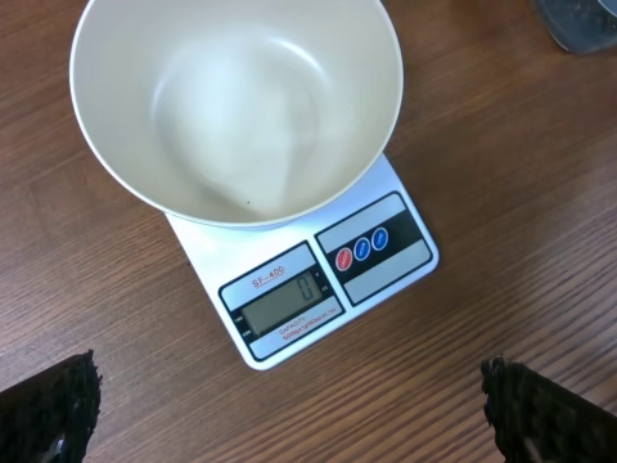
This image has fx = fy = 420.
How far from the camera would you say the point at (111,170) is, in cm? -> I'd say 19.2 cm.
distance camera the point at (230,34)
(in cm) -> It's 27.3 cm away.
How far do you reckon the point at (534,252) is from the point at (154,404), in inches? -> About 11.6 in.
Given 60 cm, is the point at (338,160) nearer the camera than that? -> Yes.
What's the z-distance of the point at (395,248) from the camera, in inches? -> Roughly 11.3 in from the viewpoint.
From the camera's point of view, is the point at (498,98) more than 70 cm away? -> No.
